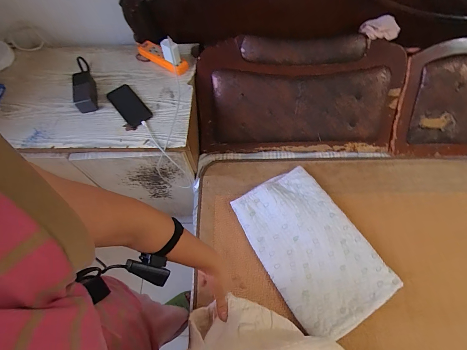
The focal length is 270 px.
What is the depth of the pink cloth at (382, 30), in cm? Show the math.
Edges: (359, 32), (395, 21)
Actual size ≈ 12.5 cm
Size in the image = √((395 - 359)² + (32 - 21)²) = 38 px
Depth = focal length · actual size / size in the image = 270 · 12.5 / 38 = 88.8 cm
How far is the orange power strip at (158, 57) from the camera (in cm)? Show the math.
Edges: (137, 44), (187, 70)
Actual size ≈ 19.5 cm
Size in the image = √((187 - 137)² + (70 - 44)²) = 56 px
Depth = focal length · actual size / size in the image = 270 · 19.5 / 56 = 94.0 cm
